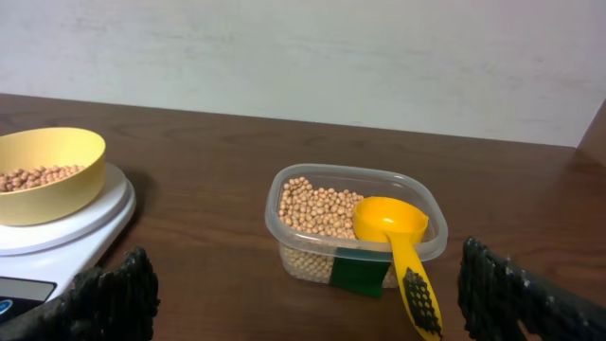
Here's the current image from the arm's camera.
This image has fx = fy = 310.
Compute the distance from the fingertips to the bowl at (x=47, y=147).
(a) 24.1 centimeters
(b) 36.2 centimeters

(b) 36.2 centimeters

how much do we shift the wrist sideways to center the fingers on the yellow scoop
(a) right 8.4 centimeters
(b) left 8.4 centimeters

(a) right 8.4 centimeters

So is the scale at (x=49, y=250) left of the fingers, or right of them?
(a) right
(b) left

(b) left

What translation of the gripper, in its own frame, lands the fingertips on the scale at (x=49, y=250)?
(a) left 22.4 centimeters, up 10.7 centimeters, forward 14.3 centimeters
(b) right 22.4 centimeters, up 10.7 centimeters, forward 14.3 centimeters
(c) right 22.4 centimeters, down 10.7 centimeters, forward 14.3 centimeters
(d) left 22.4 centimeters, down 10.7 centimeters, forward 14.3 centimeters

(d) left 22.4 centimeters, down 10.7 centimeters, forward 14.3 centimeters

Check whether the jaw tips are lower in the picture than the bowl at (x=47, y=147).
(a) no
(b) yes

(b) yes

